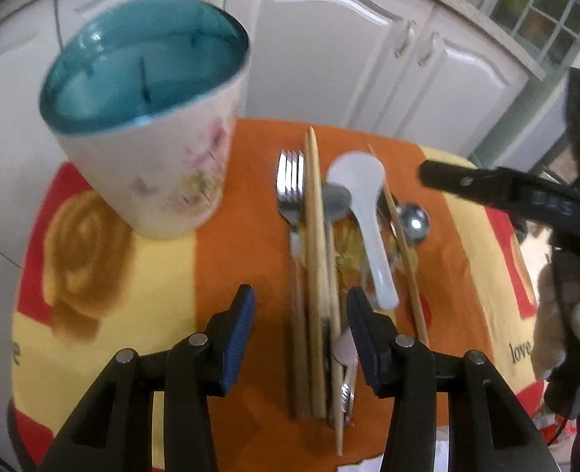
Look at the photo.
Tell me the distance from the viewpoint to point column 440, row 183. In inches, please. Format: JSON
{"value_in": 5.3}
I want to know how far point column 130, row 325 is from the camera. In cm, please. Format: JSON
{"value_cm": 13.9}
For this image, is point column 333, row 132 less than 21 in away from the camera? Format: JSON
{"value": true}
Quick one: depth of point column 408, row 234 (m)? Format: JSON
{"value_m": 0.205}
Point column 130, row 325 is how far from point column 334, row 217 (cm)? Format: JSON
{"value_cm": 17.3}
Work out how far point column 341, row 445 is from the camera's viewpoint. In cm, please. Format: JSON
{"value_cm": 12.3}
